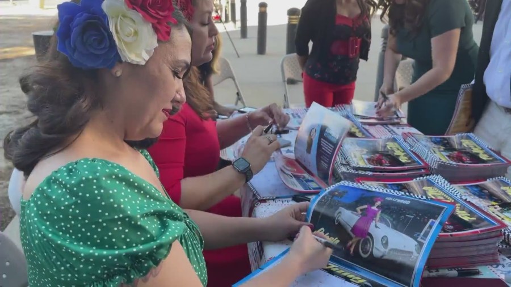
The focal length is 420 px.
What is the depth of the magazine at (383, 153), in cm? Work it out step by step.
Edges: (340, 146), (427, 165)
Real span ≈ 34.8 cm
Span in the image = √((427 - 340)² + (165 - 146)²) = 89 px
Distance from the camera = focal length × real span / span in the image = 420 × 34.8 / 89 = 164.2 cm
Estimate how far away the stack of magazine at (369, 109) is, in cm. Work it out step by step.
Edges: (336, 109), (404, 117)
Real span ≈ 39.5 cm
Span in the image = √((404 - 336)² + (117 - 109)²) = 68 px
Distance from the camera = focal length × real span / span in the image = 420 × 39.5 / 68 = 244.0 cm
